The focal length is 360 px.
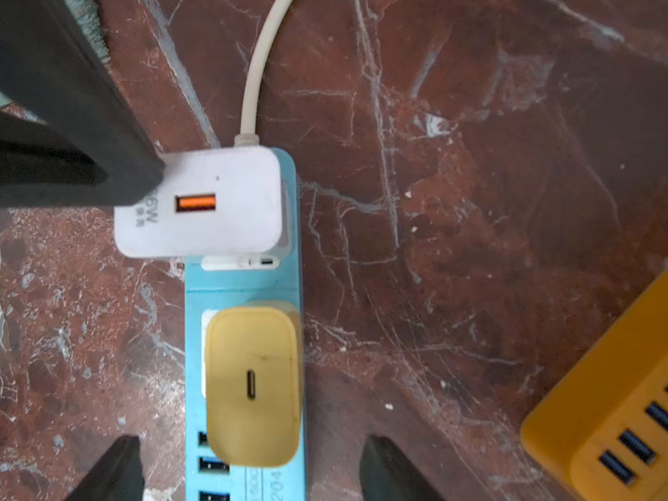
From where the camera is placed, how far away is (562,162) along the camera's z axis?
0.189m

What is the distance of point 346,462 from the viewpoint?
6.90 inches

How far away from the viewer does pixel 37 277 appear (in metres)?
0.170

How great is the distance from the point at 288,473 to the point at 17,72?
14.8 centimetres

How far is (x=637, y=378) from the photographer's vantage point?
0.514 ft

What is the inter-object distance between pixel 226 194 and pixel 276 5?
0.131 metres

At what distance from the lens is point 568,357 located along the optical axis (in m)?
0.184

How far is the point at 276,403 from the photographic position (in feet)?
0.343

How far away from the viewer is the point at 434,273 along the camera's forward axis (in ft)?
0.600

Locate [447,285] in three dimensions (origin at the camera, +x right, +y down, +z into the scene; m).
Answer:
(0.048, 0.015, 0.183)

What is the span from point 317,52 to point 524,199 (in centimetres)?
11.6

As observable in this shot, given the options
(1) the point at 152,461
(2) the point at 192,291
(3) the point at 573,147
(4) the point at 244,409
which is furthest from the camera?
(3) the point at 573,147

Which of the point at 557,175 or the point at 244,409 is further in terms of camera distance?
the point at 557,175

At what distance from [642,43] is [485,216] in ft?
0.318

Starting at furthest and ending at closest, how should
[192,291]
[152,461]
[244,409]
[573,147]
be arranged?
1. [573,147]
2. [152,461]
3. [192,291]
4. [244,409]

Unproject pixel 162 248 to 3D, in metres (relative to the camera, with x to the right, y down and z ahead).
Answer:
(-0.050, -0.001, 0.097)

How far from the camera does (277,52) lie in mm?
185

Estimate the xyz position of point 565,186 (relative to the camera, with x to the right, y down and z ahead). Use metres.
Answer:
(0.098, -0.027, 0.189)

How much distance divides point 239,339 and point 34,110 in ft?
0.244

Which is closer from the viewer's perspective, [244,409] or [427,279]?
[244,409]

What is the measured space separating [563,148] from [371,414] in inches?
5.54

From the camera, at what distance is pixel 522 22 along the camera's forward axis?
0.631ft

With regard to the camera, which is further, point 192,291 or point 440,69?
point 440,69
